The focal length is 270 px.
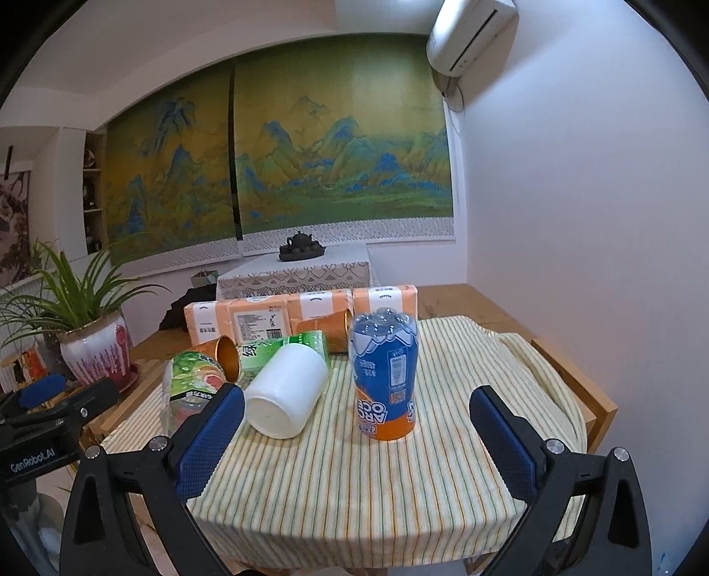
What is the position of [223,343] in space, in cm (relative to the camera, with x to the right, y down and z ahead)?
(-20.1, 5.7, 38.0)

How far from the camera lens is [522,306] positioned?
1.15 meters

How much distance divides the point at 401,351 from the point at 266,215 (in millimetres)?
1799

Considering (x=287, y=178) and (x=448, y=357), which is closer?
(x=448, y=357)

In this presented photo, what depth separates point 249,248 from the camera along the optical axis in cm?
183.7

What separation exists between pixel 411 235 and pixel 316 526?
181.2cm

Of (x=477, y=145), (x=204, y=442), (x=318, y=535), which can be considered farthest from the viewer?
(x=477, y=145)

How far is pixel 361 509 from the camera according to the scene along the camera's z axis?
0.599ft

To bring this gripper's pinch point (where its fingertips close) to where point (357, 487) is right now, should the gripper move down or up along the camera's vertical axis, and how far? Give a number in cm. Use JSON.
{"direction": "down", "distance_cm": 12.6}

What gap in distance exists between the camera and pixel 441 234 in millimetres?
1792

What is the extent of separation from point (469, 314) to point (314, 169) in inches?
52.82

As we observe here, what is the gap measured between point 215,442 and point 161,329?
1.91m

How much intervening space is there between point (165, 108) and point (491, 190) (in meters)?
2.56

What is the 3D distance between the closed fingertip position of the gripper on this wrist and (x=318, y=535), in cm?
15.2

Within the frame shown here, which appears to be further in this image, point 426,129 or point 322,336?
point 426,129

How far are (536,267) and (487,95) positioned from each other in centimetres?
100.2

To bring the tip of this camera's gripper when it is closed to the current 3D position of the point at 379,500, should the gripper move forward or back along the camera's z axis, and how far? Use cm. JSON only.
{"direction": "forward", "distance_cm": 6.1}

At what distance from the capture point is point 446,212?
1740 mm

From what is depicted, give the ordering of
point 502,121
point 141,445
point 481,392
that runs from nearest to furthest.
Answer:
1. point 481,392
2. point 141,445
3. point 502,121

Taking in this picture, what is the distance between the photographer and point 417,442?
0.830ft

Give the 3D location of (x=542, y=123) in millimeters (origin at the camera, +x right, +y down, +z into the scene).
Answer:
(753, -738, 717)

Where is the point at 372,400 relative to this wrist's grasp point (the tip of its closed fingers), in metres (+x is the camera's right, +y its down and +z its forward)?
(0.014, 0.054, 0.122)

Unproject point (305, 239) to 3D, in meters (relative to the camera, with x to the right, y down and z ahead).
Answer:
(-0.265, -0.352, 1.407)

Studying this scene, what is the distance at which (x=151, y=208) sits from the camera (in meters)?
1.68

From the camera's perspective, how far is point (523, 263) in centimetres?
111.1

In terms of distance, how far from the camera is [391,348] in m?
0.23

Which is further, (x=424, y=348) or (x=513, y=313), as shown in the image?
(x=513, y=313)
